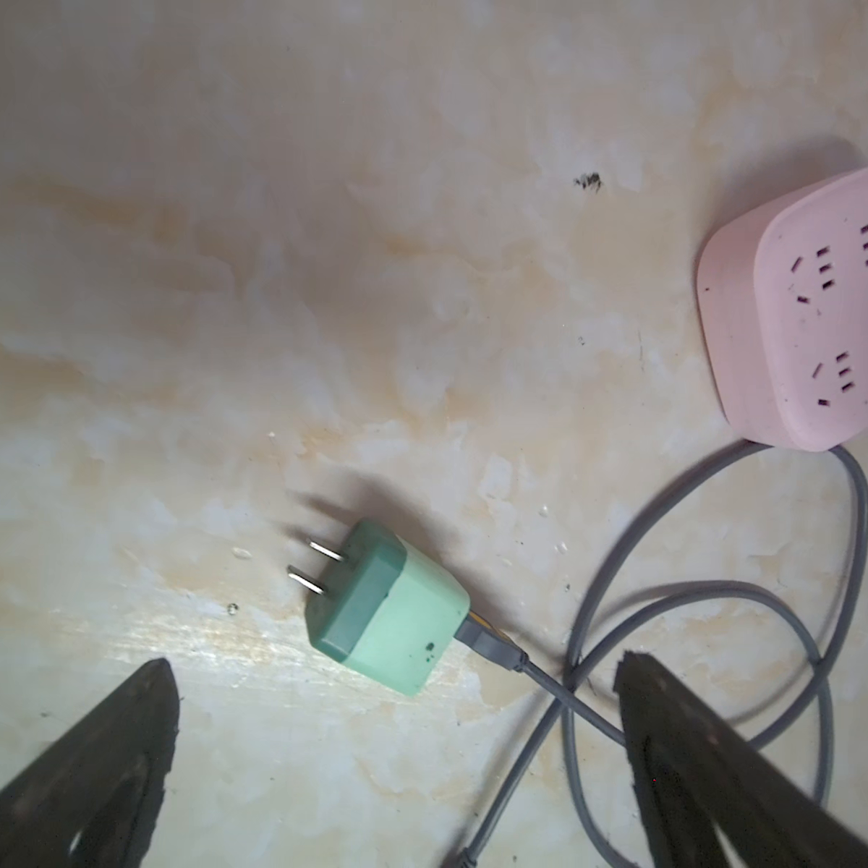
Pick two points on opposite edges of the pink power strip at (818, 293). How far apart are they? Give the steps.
Actual size ≈ 9.8 cm
Opposite edges: (794, 192), (853, 435)
Size in pixels = √((853 − 794)² + (435 − 192)²) = 250 px
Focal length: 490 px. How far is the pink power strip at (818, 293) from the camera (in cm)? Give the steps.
Depth = focal length × actual size ÷ size in pixels = 490 × 9.8 ÷ 250 = 19.2 cm
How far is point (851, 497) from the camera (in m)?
0.252
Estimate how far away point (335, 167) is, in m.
0.166
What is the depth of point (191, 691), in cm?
17.3
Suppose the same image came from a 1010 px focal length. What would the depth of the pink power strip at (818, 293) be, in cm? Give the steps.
Depth = focal length × actual size ÷ size in pixels = 1010 × 9.8 ÷ 250 = 39.6 cm
